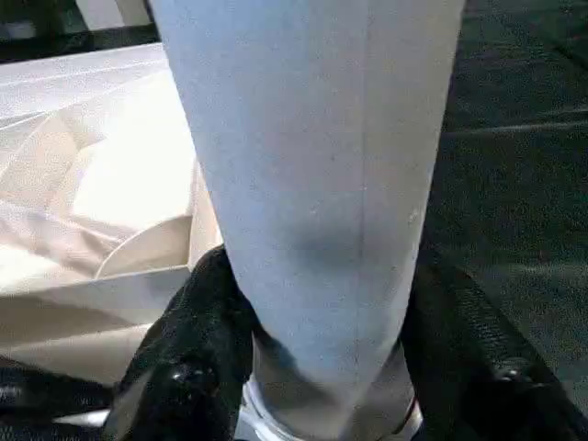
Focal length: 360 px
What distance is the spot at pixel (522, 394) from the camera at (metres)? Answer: Roughly 0.059 meters
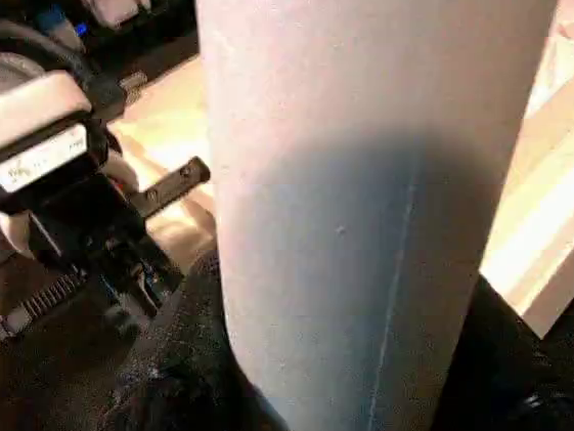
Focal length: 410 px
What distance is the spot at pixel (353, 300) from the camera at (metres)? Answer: Roughly 0.054 meters
